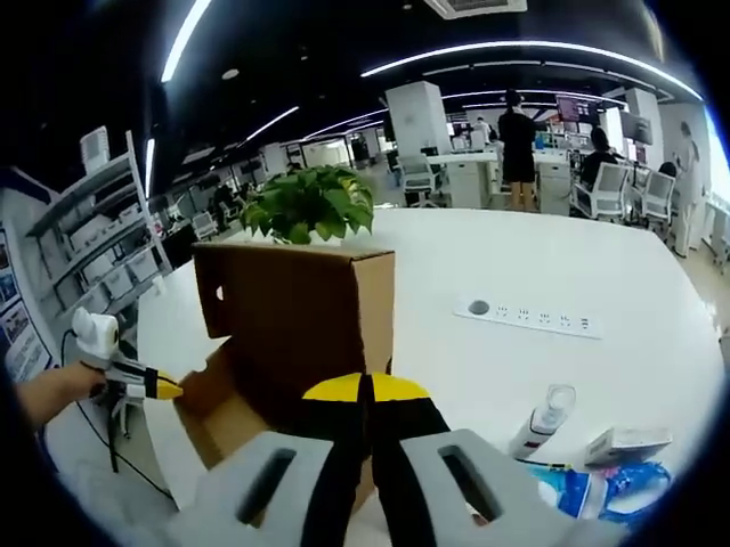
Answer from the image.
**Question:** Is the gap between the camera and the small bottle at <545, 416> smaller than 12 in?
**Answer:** Yes

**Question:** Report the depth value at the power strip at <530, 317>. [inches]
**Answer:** The power strip at <530, 317> is at a depth of 13.4 in.

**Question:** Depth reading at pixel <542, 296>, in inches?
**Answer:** In this image, the depth of pixel <542, 296> is roughly 14.6 in.

